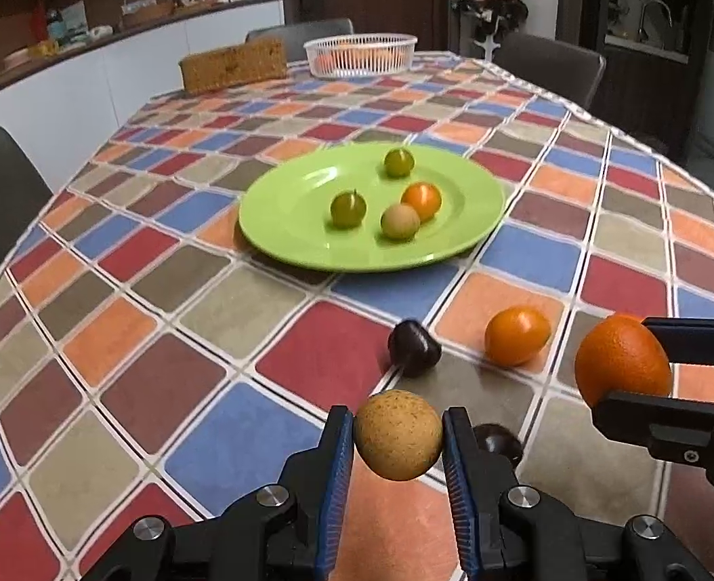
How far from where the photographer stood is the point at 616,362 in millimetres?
119

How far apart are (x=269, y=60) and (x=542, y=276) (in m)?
0.871

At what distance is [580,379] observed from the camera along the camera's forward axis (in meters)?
0.132

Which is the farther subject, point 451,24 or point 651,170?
point 451,24

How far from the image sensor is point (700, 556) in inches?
4.42

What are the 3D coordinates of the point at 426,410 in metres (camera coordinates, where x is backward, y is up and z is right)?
(-0.114, -0.034, 0.020)

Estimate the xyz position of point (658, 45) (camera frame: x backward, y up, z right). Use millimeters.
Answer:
(-1986, 1799, 2056)

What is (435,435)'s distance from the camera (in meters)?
0.111

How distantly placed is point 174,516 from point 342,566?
0.084 metres

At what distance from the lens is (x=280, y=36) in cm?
116.0

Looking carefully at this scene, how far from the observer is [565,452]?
172 mm

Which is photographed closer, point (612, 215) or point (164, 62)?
point (612, 215)

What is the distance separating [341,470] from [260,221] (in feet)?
0.856

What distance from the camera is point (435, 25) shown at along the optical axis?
215.0cm

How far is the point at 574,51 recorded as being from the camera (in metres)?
0.642

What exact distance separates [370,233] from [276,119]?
0.389 metres

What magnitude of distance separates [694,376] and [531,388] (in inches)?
4.56

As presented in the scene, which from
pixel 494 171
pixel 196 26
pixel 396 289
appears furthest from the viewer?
pixel 196 26

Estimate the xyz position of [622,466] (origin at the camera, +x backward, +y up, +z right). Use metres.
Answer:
(-0.160, -0.085, 0.128)

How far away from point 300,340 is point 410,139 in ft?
1.104

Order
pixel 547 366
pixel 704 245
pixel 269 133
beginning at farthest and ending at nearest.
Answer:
pixel 269 133 > pixel 704 245 > pixel 547 366

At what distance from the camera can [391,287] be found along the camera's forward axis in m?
0.275

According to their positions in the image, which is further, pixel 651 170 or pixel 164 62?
pixel 164 62
